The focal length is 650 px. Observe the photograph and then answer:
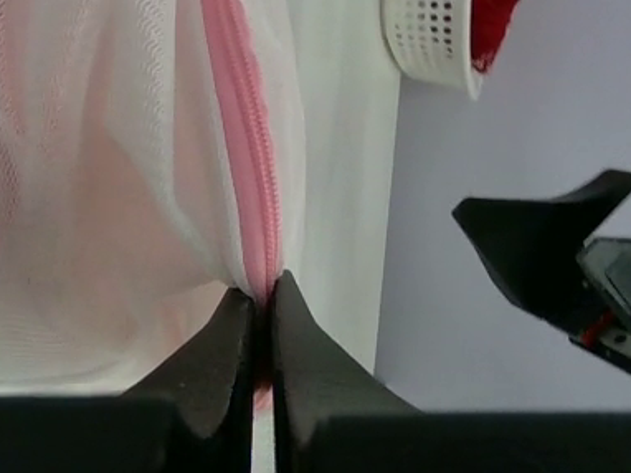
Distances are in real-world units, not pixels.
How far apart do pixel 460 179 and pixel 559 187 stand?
0.366ft

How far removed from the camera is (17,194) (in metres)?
0.154

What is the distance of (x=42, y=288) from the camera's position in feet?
0.545

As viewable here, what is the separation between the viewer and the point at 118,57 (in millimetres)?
132

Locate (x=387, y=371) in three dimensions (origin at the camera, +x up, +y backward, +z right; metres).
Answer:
(-0.168, -0.830, 0.089)

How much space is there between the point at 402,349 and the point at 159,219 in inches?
27.98

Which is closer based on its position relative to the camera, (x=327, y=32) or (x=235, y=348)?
(x=235, y=348)

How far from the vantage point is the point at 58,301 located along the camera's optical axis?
168 mm

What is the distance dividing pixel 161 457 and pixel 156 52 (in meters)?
0.107

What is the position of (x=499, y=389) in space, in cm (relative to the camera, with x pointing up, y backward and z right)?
(-17.9, -78.9, 21.5)

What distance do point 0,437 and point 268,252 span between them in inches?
3.68

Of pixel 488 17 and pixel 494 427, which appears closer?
pixel 494 427

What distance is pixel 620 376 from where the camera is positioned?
0.747 meters

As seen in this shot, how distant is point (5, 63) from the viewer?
145 millimetres

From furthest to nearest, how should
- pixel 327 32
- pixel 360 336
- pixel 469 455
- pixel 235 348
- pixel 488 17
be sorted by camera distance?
pixel 360 336 > pixel 488 17 > pixel 327 32 > pixel 235 348 > pixel 469 455

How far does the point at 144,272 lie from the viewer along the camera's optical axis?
15.7 centimetres

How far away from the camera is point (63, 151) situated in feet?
0.484

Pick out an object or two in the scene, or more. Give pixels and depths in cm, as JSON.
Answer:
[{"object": "laundry bag", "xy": [42, 50], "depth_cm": 14.1}]
